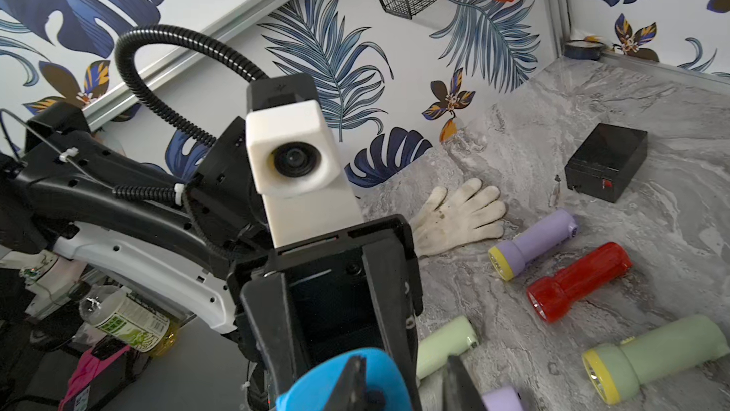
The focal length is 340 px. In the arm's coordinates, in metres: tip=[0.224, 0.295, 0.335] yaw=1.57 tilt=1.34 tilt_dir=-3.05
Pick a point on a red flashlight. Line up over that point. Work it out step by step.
Red flashlight: pixel (554, 292)
Where the gripper would land: (410, 377)
Gap right in the image: about 0.063 m
Gap up in the image: about 0.185 m
Image right, in the arm's axes = (cos(yaw), sin(yaw)) = (cos(1.57), sin(1.57)) = (0.001, 1.000)
Image up, in the arm's axes = (-sin(yaw), cos(yaw)) = (-1.000, 0.001)
Move = gap right * image right + gap up * image up = 0.063 * (0.001, 1.000) + 0.185 * (-1.000, 0.001) = (-0.185, 0.063) m
Goal = tip + move = (0.224, 0.295) + (-0.185, 0.063) = (0.039, 0.358) m
Distance to move = sqrt((-0.185)^2 + 0.063^2) = 0.195 m
Lined up to begin with (within 0.02 m)? 0.195 >= 0.02, so no
